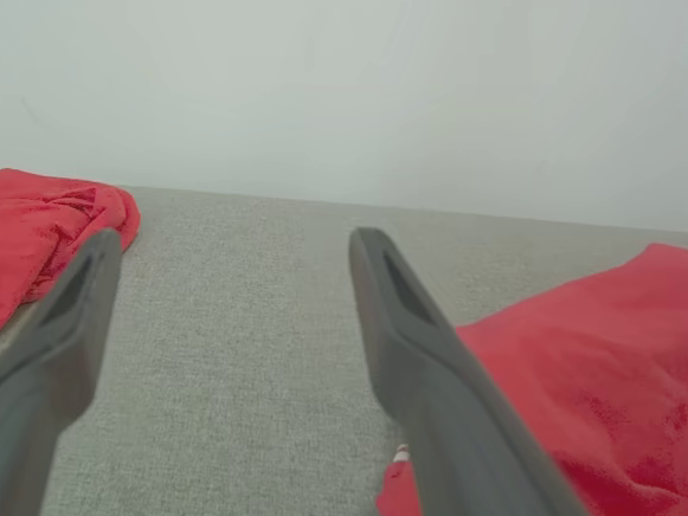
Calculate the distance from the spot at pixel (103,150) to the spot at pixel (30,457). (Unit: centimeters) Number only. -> 63.0
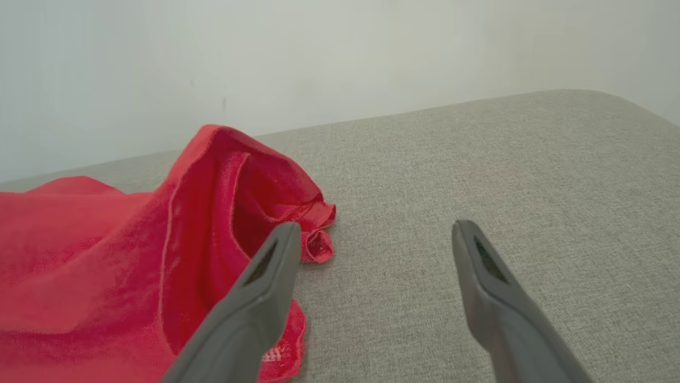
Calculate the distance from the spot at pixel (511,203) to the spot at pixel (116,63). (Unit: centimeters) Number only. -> 56.0
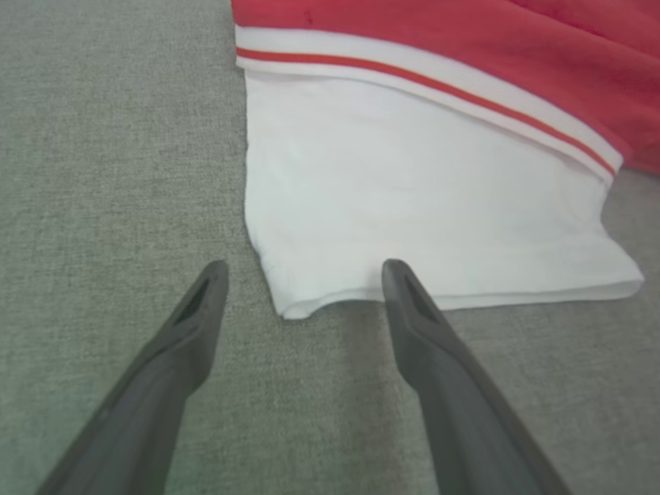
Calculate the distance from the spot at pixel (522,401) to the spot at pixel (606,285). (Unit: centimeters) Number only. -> 5.6
